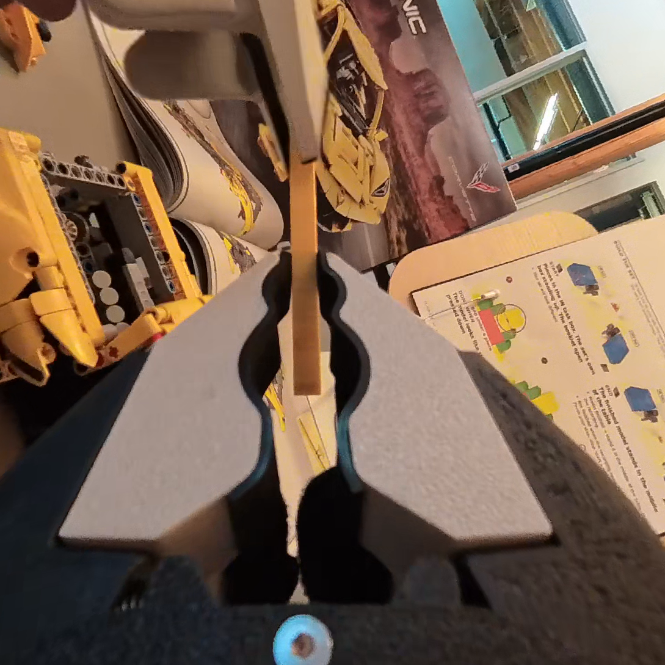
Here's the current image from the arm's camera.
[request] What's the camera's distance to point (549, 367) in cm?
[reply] about 49.1 cm
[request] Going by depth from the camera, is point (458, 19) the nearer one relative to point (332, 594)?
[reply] no
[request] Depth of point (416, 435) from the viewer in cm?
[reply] about 7.9 cm
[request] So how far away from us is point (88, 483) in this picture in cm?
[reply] about 7.0 cm
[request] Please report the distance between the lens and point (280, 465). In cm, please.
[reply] about 39.7 cm
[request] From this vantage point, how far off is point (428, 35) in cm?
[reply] about 49.5 cm
